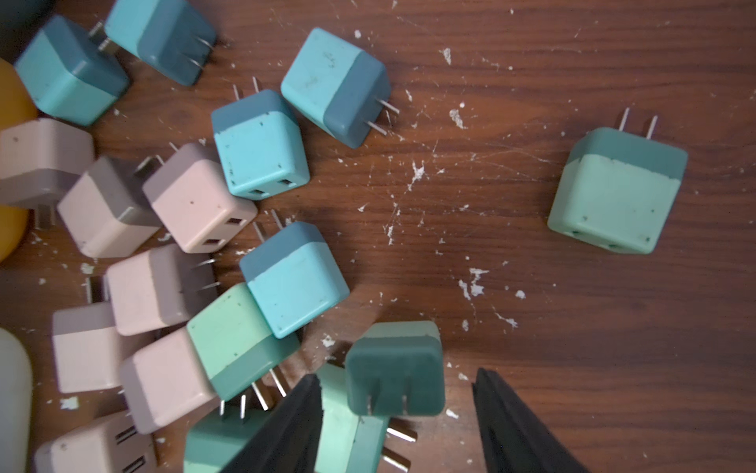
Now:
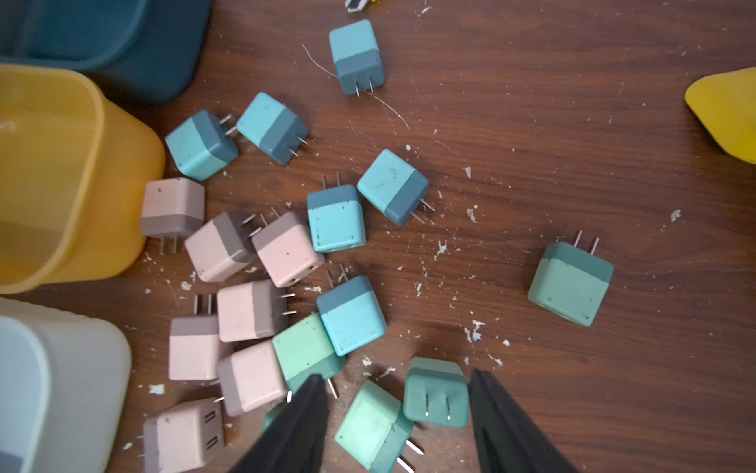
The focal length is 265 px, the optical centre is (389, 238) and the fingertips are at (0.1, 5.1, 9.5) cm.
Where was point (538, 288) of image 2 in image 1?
[564, 207]
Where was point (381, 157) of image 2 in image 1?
[311, 40]
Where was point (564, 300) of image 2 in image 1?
[608, 217]
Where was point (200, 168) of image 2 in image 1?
[69, 102]
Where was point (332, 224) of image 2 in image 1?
[250, 151]
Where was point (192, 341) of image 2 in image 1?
[82, 339]
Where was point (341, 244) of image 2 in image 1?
[267, 180]
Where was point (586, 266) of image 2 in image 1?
[642, 159]
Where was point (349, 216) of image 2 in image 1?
[272, 136]
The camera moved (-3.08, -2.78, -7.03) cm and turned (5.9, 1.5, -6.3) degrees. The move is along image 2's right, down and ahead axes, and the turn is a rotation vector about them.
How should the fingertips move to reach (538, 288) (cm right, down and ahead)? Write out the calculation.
Same point in image 1: (564, 207)
Lens distortion: small, but non-square pixels can throw off triangulation
Estimated depth ≈ 20.2 cm
Right of the camera ≈ 11.3 cm
Down from the camera ≈ 3.6 cm
Offset = (right, down, depth) − fingertips = (11.3, 3.6, 20.2) − (0.1, 5.1, 9.5) = (11.2, -1.5, 10.7) cm
Would closing now pinch that exact spot? no
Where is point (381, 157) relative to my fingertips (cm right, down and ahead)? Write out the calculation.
Same point in image 1: (311, 40)
Lens distortion: small
Corrected for the turn = (311, 40) rotated by (-5.9, -1.5, 6.3) degrees = (329, 71)
Disparity in y = 71 − 157 = -86 px
Pixels from centre = 71 − 238 = -167 px
Depth = (focal length × move down − pixels from centre × move ahead) ÷ disparity = (265 × (-2.78) − (-167) × (-7.03)) ÷ (-86) = (-736.7 − 1174.01) ÷ (-86) = -1910.71 ÷ (-86) = 22.2 cm
Right of the camera ≈ -0.6 cm
Down from the camera ≈ -6.3 cm
Offset = (right, down, depth) − fingertips = (-0.6, -6.3, 22.2) − (0.1, 5.1, 9.5) = (-0.7, -11.4, 12.7) cm
Would closing now pinch that exact spot? no
